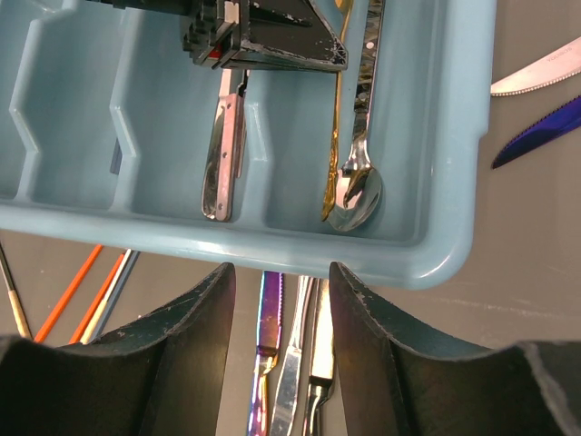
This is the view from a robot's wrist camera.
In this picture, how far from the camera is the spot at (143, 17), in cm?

About 29.0 cm.

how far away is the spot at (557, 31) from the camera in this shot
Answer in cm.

About 25.6 cm.

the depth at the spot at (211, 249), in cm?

About 21.3 cm.

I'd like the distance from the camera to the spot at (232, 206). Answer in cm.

About 30.7 cm.

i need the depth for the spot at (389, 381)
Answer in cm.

About 6.1 cm.

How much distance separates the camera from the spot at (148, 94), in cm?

About 29.9 cm.

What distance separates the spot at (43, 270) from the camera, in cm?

About 38.2 cm.

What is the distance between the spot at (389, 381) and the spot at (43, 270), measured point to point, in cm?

About 43.0 cm.

